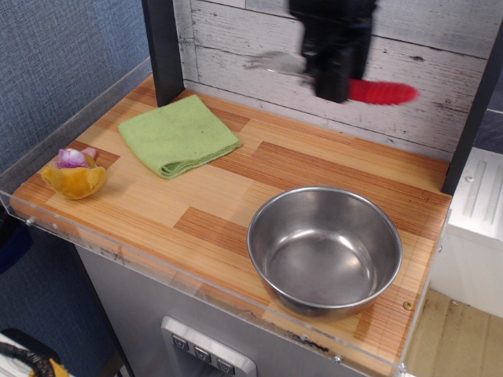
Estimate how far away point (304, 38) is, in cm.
30.5
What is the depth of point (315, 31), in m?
0.308
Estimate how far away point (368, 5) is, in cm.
35.3
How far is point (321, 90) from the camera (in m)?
0.361
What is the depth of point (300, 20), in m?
0.321
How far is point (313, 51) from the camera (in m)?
0.295
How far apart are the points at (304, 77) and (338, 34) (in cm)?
3.4
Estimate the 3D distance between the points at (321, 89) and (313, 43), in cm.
6.3
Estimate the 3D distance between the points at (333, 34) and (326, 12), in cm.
1.9
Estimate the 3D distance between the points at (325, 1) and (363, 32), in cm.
4.6
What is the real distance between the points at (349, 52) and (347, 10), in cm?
2.8
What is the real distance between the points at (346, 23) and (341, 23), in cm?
0.4
